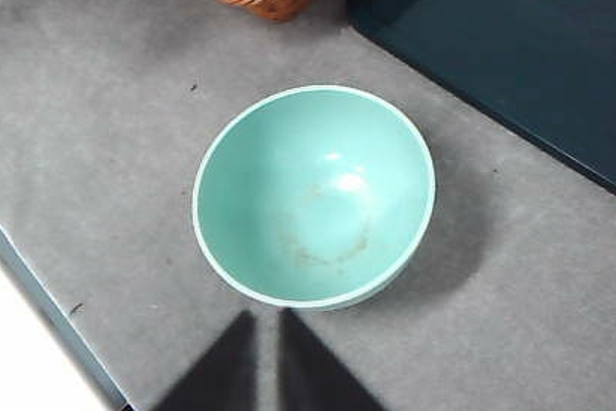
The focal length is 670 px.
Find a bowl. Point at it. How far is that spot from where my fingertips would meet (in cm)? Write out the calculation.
Where the fingertips would meet: pixel (270, 331), depth ≈ 12.3 cm
Bowl: pixel (314, 190), depth ≈ 38.6 cm
Forward = object depth - fingertip depth = 38.6 - 12.3 = 26.3 cm
Right of the fingertips ≈ 2.8 cm
Down from the fingertips ≈ -1.8 cm
Straight-line distance = √(forward² + right² + down²) = √(26.3² + 2.8² + (-1.8)²) = 26.5 cm
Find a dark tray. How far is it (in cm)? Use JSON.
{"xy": [567, 11], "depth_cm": 39.6}
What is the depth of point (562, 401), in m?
0.31
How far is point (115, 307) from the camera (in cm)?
38.7
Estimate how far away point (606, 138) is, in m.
0.35
